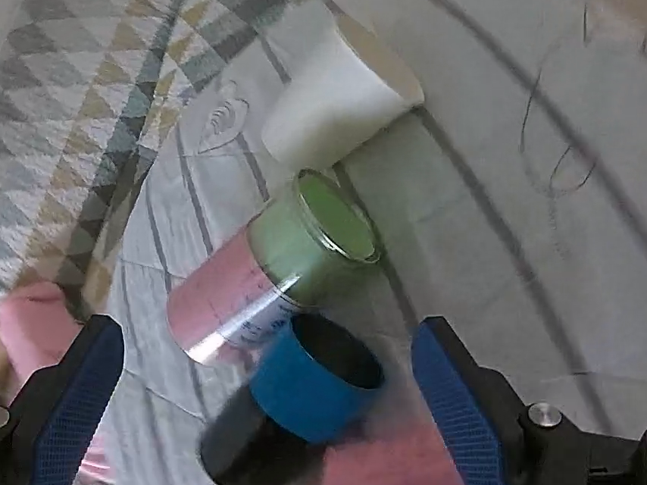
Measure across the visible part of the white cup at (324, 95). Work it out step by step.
True size ≈ 5.9 cm
Endpoints: (295, 73), (374, 134)
Apparent size = √((374 − 295)² + (134 − 73)²) = 100 px
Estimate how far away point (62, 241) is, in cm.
122.9
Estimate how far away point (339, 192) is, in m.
0.274
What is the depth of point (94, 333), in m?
0.104
